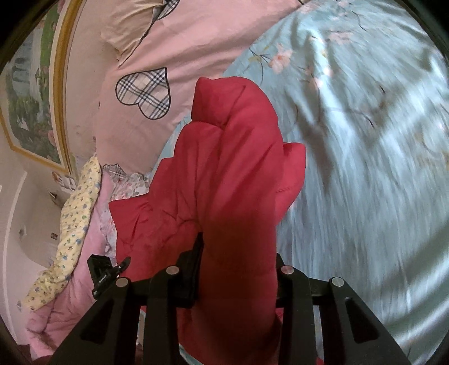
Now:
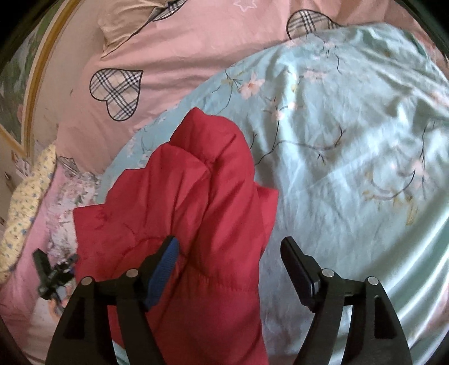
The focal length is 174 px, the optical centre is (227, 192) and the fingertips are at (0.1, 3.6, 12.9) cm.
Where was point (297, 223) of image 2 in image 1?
[356, 196]
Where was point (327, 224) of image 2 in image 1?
[385, 195]
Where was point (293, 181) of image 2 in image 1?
[346, 151]
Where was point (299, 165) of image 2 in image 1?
[348, 133]
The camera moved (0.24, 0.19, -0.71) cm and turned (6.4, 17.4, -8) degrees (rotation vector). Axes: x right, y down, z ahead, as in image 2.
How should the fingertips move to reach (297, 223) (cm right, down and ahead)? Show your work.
Match in image 1: (356, 196)
Lens distortion: too large to triangulate
Estimated depth ≈ 16.2 cm
Right of the camera ≈ 7.0 cm
Down from the camera ≈ 3.2 cm
From the fingertips = (right, down, depth) − fingertips = (7.0, 3.2, 16.2) − (0.1, 3.6, 12.9) = (6.9, -0.4, 3.3) cm
Would closing now pinch that exact spot? no
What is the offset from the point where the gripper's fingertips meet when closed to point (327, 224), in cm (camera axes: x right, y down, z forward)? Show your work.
Match in image 1: (385, 195)
Lens distortion: too large to triangulate
Estimated depth ≈ 14.2 cm
Right of the camera ≈ 9.4 cm
Down from the camera ≈ 3.0 cm
From the fingertips = (right, down, depth) − fingertips = (9.4, 3.0, 14.2) − (0.1, 3.6, 12.9) = (9.3, -0.6, 1.3) cm
Would closing now pinch that exact spot? no
